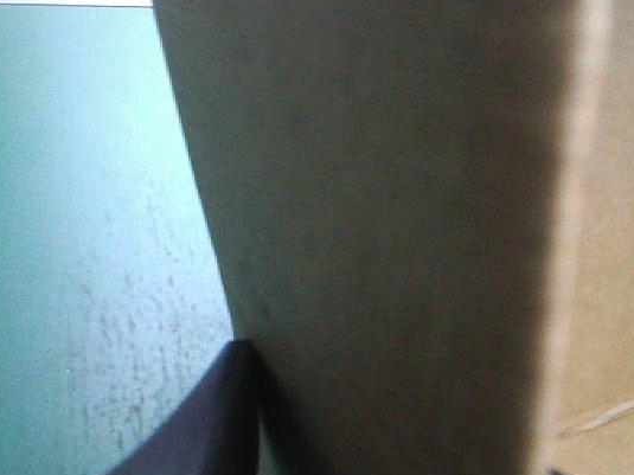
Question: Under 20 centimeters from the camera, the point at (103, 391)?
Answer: no

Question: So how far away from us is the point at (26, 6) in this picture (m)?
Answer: That's 0.469 meters.

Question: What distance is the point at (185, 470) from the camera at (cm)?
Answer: It's about 7.3 centimeters away.

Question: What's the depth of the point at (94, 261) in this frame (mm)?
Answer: Roughly 386 millimeters from the viewpoint.

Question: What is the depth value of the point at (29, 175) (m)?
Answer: It's about 0.403 meters away.

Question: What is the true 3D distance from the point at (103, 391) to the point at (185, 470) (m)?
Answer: It's about 0.305 meters.

